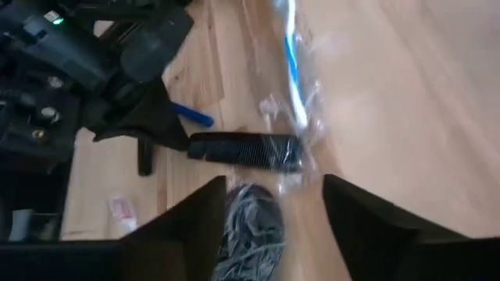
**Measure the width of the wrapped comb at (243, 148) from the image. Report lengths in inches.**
approximately 1.1 inches

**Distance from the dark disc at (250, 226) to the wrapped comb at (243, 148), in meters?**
approximately 0.070 meters

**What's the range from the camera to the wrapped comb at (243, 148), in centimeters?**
approximately 21.6 centimeters

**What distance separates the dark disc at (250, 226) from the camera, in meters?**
approximately 0.168 meters

